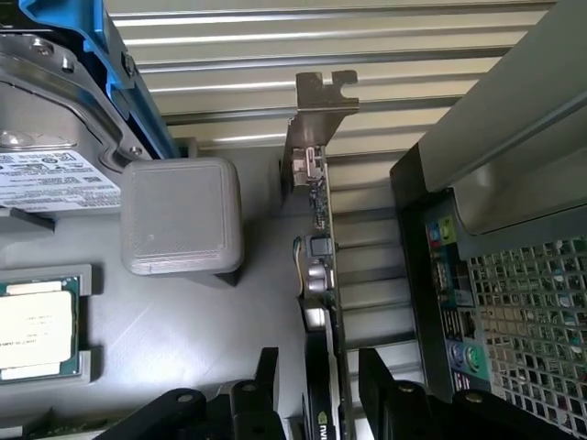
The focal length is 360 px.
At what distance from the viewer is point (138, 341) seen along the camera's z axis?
0.206 m

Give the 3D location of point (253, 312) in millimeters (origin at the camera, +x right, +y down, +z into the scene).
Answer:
(-24, 53, 218)

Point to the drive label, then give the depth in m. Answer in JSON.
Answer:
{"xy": [47, 178], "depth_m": 0.148}

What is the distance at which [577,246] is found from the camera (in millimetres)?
118

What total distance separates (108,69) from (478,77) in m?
0.267

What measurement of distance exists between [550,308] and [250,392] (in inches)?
4.48

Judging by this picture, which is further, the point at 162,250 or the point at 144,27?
the point at 144,27

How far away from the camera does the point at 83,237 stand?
0.213m

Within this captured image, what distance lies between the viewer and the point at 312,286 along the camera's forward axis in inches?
6.02

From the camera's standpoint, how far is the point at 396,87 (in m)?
0.264

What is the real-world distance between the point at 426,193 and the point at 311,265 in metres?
0.083

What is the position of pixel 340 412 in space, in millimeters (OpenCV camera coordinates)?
(19, 73, 139)

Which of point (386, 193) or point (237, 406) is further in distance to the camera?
point (386, 193)

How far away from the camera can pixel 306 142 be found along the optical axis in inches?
5.60

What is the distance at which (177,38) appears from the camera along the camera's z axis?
258mm

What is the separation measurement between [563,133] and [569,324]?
0.066 meters

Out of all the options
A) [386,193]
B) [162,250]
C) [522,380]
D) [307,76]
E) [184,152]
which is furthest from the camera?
[386,193]

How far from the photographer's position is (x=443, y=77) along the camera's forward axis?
269 millimetres
